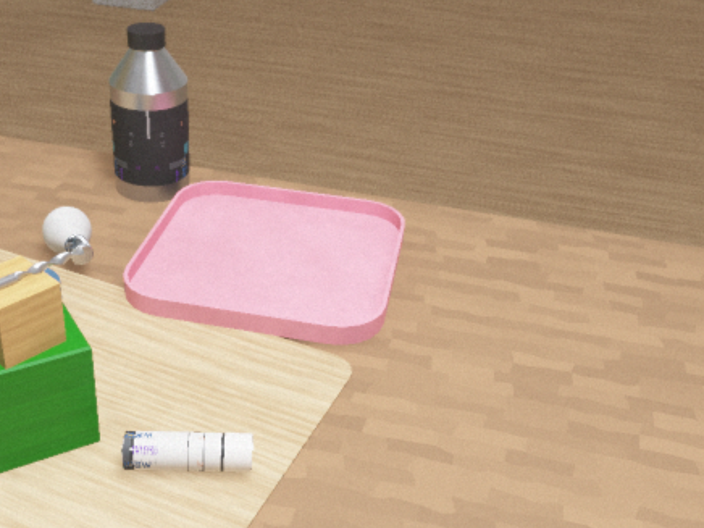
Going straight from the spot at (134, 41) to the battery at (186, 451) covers thirty-six centimetres.
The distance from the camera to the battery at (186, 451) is fifty centimetres.
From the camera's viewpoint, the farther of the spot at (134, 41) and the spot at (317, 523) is the spot at (134, 41).
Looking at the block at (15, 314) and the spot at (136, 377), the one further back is the spot at (136, 377).
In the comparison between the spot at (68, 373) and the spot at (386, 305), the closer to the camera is the spot at (68, 373).
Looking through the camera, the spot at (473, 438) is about fifty-six centimetres away.
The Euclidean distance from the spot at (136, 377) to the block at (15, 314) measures thirteen centimetres.
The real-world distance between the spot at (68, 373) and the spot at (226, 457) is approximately ten centimetres.
